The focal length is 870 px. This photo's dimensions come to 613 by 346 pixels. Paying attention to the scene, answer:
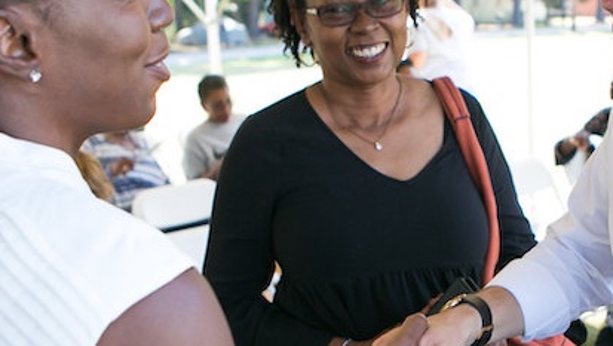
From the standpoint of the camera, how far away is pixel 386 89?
216 cm

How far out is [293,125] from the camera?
207 centimetres

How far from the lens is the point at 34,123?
1075 mm

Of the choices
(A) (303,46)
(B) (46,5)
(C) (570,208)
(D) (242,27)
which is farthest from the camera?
(D) (242,27)

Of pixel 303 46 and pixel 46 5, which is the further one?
pixel 303 46

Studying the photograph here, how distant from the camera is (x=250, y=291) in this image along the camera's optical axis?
213 cm

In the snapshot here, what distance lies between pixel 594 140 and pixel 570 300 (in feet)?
12.7

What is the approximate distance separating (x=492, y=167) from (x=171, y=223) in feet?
10.7

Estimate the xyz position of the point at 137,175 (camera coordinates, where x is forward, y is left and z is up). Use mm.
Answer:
(6160, 1143, -20)

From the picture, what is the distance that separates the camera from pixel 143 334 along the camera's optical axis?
91cm

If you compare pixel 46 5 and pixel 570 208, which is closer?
pixel 46 5

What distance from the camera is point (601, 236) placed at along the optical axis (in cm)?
177

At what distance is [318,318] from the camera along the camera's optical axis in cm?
206

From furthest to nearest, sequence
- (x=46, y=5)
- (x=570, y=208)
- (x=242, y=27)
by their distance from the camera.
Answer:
(x=242, y=27) > (x=570, y=208) > (x=46, y=5)

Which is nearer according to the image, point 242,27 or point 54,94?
point 54,94

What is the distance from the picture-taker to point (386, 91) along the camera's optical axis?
84.8 inches

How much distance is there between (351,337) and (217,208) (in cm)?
45

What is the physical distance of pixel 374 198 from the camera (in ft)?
6.63

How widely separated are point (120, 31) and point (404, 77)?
1338 millimetres

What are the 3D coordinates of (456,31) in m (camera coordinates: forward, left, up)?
(7.20, -1.26, 1.19)

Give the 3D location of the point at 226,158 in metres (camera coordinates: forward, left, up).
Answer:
(2.16, 0.19, 0.04)

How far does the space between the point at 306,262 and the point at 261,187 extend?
0.66 feet

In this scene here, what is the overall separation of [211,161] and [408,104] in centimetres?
495
